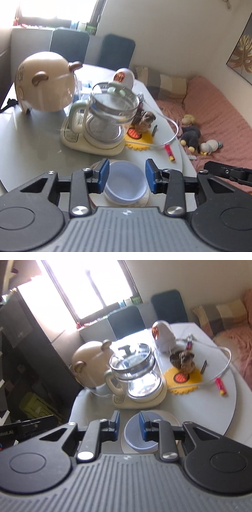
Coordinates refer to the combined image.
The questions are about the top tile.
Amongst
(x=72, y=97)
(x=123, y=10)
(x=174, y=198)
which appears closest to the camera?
(x=174, y=198)

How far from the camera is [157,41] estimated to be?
63.28 inches

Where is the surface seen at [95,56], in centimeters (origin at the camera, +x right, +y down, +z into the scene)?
(-31.5, -71.4, 156.1)

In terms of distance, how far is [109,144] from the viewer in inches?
20.65

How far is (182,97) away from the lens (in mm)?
1947

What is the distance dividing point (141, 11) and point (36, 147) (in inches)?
61.71

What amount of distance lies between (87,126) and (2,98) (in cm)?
148.1

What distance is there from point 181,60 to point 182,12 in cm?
61.2

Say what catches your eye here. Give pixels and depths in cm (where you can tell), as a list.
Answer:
- pink-covered bed (225, 127): 146.4 cm
- round grey table (27, 144): 47.5 cm
- cream bear-eared helmet (46, 90): 46.0 cm
- glass kettle (111, 119)
- pale blue bowl (125, 179): 44.5 cm
- small red lighter (169, 150): 68.7 cm

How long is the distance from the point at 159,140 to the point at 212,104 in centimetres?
128.5

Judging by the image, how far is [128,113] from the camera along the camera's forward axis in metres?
0.457

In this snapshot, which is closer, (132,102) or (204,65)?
(132,102)

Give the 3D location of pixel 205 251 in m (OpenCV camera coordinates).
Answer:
(0.026, 0.041, 0.036)

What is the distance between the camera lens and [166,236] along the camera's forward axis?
46 mm

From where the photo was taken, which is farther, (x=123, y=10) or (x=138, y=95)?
(x=123, y=10)

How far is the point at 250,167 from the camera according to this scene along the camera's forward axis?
3.719 feet

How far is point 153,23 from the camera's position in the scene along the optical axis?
4.782 ft

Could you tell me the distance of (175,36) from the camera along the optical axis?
1.598m
